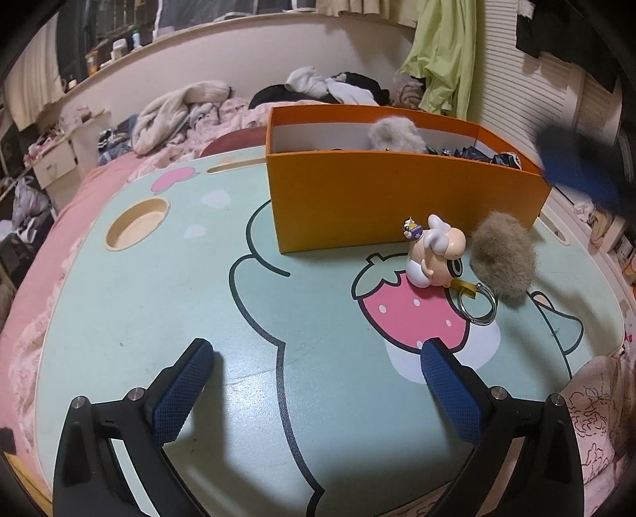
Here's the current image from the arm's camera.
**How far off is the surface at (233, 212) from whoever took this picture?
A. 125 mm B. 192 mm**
B

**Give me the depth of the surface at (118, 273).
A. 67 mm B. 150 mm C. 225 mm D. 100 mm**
B

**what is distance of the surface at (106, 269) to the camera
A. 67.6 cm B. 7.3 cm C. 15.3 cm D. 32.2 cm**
C

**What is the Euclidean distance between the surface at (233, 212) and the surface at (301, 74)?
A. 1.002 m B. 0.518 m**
A

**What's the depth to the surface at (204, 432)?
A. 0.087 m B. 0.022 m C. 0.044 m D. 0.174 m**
A

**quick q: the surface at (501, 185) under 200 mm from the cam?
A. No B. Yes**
B

